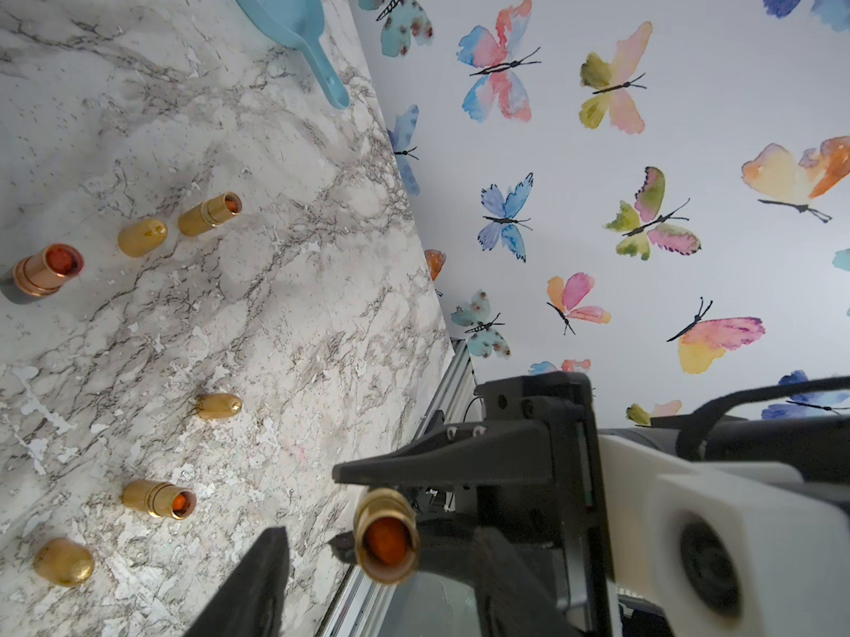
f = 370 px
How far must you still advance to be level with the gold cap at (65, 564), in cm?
5.8

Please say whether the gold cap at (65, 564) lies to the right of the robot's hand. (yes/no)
No

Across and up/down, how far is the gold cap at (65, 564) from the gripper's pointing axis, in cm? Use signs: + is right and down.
-16.4, 9.8

